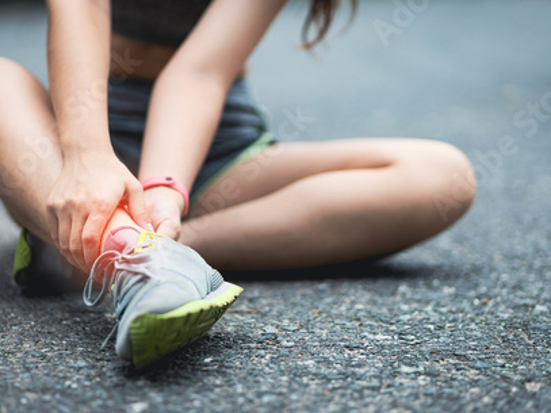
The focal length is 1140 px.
Euclidean the red bracelet at pixel (x=169, y=184)–the gray sneaker at pixel (x=157, y=293) ... 0.22 m
shallower of the red bracelet at pixel (x=169, y=184) and the gray sneaker at pixel (x=157, y=293) ... The gray sneaker
